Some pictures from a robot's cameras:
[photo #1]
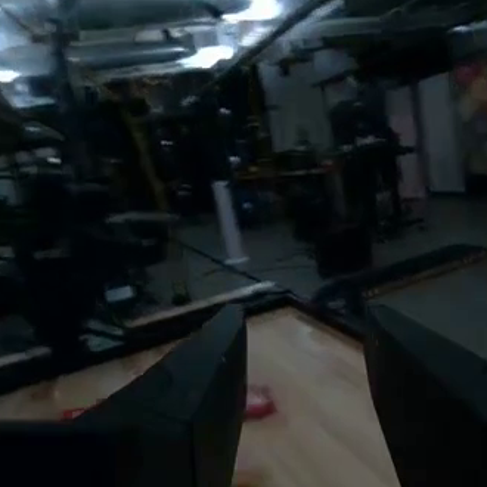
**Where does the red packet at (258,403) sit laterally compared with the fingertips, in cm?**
Left by 1.8 centimeters

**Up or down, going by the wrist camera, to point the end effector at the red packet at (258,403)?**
Down

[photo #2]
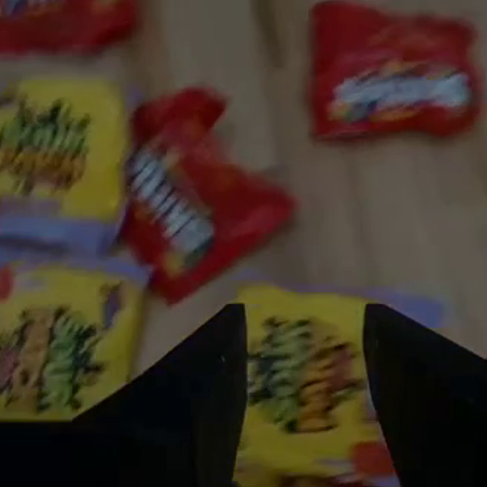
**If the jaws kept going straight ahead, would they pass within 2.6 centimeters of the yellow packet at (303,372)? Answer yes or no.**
No

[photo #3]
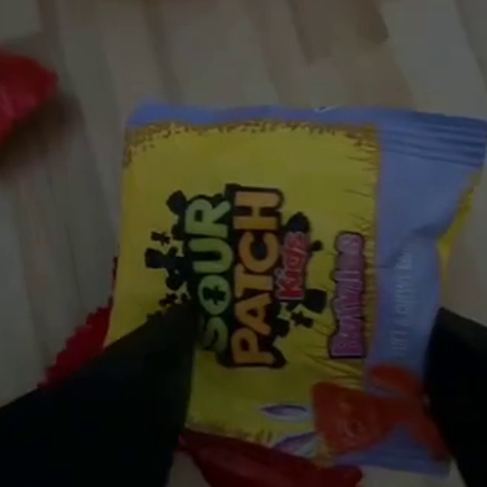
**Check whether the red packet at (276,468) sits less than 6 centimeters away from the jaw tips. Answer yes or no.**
Yes

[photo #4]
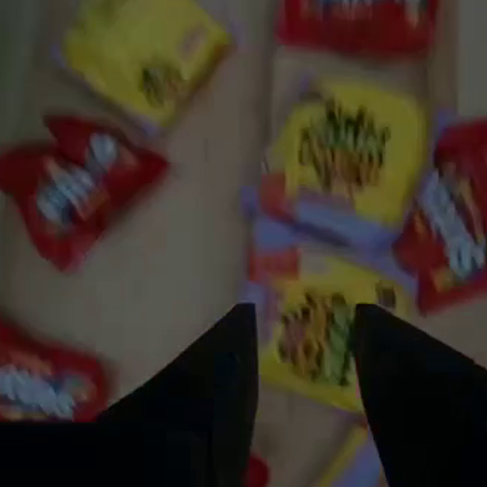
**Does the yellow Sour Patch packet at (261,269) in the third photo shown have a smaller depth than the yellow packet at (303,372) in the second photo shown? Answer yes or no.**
Yes

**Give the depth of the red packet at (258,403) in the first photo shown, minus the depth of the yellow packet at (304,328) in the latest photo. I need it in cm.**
31.1 centimeters

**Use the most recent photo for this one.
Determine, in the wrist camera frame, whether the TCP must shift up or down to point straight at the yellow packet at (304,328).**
Down

